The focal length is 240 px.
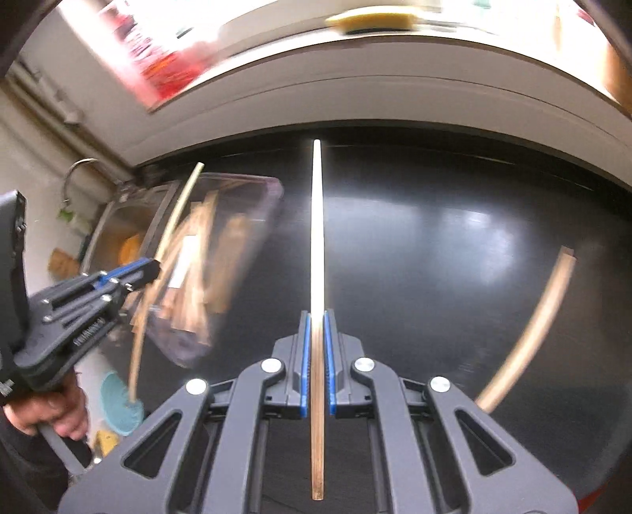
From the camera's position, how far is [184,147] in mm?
473

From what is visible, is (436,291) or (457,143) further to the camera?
(457,143)

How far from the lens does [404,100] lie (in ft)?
0.844

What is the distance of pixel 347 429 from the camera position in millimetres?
208

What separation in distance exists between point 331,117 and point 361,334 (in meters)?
0.307

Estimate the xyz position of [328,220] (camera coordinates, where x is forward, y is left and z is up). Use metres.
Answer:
(0.311, -0.013, 0.050)

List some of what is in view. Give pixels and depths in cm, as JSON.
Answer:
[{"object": "paler chopstick", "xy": [316, 222], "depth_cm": 14.4}]

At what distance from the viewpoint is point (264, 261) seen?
0.318m

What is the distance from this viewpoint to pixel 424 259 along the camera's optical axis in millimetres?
253

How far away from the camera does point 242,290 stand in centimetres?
31.2

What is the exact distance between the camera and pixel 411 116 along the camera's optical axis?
0.913 ft

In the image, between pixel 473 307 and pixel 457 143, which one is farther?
pixel 457 143

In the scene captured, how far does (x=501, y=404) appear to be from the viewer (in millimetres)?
163

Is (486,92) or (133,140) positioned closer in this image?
(486,92)

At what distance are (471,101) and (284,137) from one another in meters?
0.300

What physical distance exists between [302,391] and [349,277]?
20.9 centimetres

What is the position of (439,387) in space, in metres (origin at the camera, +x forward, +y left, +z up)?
(0.062, -0.038, -0.040)

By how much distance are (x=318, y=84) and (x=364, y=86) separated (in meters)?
0.063
